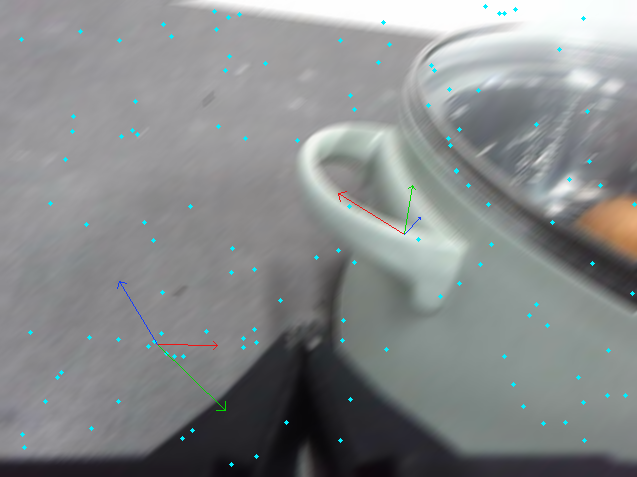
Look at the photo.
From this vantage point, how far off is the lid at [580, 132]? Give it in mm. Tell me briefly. 304 millimetres or so.
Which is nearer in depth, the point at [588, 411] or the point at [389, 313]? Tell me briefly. The point at [588, 411].
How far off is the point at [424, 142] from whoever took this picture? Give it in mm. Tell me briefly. Close to 185 millimetres.
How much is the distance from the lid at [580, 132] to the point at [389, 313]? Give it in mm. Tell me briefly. ~167 millimetres
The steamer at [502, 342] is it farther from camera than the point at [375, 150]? No
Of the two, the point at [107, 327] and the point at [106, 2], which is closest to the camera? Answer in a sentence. It's the point at [107, 327].
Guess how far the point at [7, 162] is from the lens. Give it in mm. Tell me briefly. 373 millimetres, roughly.
